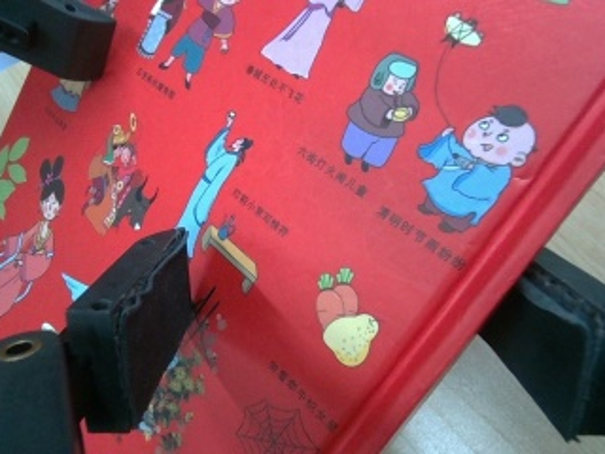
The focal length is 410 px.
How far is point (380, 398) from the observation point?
0.070 meters

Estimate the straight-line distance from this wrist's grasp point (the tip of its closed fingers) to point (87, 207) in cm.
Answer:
7.2

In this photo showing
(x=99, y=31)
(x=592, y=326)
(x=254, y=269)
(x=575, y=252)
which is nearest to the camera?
(x=592, y=326)

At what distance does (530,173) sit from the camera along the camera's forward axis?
6.4 cm

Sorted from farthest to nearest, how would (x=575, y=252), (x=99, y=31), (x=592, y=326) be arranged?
(x=575, y=252) > (x=99, y=31) > (x=592, y=326)

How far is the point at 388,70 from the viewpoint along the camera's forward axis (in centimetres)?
7.7

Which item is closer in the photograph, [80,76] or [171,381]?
[171,381]

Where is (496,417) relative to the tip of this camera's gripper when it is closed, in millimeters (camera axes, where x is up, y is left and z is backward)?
(-73, -76, -63)

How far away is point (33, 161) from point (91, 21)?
2.21 inches

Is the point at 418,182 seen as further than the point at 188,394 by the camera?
No

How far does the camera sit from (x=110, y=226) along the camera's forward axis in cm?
11.1

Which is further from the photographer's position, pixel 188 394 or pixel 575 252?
pixel 575 252

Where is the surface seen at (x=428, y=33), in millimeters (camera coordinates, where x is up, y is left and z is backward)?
(35, -23, -74)

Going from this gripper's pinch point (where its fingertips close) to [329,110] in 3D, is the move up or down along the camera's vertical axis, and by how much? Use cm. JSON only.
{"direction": "up", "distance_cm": 3.2}

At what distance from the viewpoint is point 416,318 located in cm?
7.0

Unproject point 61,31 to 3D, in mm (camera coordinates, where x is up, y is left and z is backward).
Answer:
(54, 67, -112)

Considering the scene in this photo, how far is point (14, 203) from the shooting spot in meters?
0.145

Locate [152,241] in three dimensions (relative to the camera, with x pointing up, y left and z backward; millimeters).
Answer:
(-3, 31, -83)

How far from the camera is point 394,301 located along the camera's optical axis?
0.071 m

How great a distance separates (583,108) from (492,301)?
0.032 meters

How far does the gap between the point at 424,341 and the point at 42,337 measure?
59 mm

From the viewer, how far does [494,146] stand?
0.067 metres

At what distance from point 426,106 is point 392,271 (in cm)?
3.0

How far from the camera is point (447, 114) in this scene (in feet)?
0.234

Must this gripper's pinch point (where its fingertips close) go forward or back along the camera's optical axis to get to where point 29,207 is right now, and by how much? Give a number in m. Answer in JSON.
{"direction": "forward", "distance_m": 0.026}

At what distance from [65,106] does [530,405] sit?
0.216 m

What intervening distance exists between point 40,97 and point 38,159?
0.077 ft
